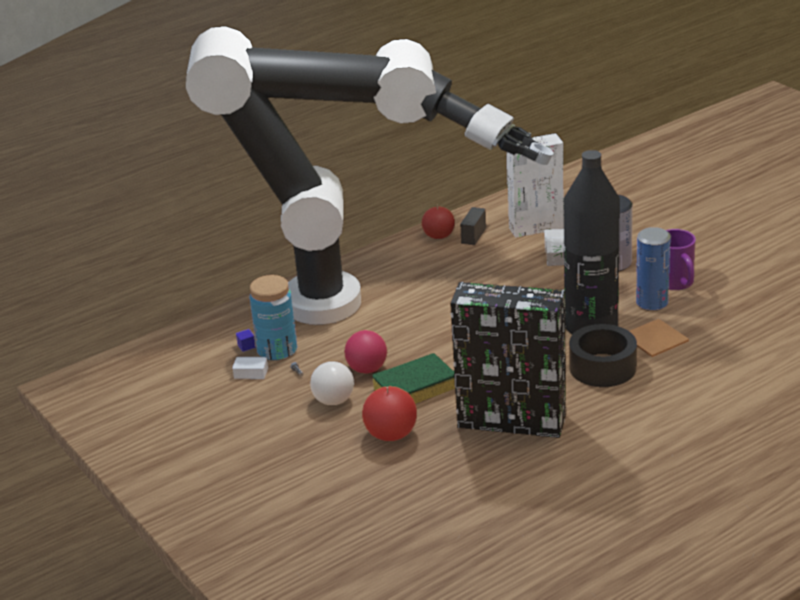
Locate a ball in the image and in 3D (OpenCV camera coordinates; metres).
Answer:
(365,351), at (-0.054, 0.080, 2.372)

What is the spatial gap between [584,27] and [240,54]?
3.184 m

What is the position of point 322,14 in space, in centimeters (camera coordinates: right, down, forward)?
(-28.6, -105.2, 559.8)

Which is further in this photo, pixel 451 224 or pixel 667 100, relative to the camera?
pixel 667 100

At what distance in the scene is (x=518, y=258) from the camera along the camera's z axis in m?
2.687

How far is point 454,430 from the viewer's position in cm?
227.3

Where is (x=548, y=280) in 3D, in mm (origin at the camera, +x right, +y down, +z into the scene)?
(256, -34, 2618)

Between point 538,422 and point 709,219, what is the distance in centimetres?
71.6

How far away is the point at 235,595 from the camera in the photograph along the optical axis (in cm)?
200.0

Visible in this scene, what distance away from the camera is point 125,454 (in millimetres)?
2276

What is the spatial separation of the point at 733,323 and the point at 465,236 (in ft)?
1.715

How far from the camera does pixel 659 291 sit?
8.170 ft

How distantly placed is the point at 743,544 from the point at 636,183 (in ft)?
3.388

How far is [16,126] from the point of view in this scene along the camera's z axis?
16.193 feet

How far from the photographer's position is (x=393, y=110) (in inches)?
96.94

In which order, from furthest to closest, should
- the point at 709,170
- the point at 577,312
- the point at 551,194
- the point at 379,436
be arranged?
the point at 709,170
the point at 551,194
the point at 577,312
the point at 379,436

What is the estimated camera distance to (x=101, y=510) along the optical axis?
3.240 m

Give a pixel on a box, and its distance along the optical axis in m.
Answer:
[536, 191], 2.711 m

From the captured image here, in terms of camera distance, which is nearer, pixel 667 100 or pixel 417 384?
pixel 417 384
